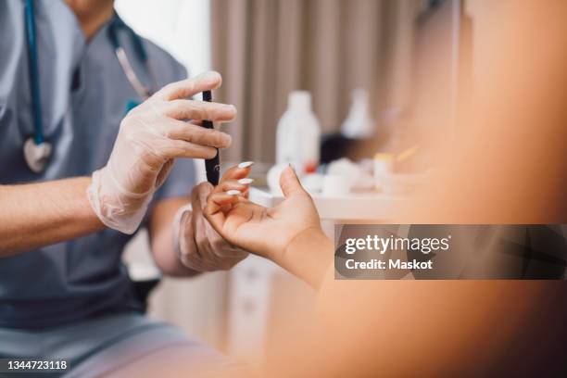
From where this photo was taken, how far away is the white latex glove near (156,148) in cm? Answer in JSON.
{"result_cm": 83}

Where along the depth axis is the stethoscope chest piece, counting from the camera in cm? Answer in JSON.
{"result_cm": 95}

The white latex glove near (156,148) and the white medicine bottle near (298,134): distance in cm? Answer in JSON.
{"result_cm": 40}

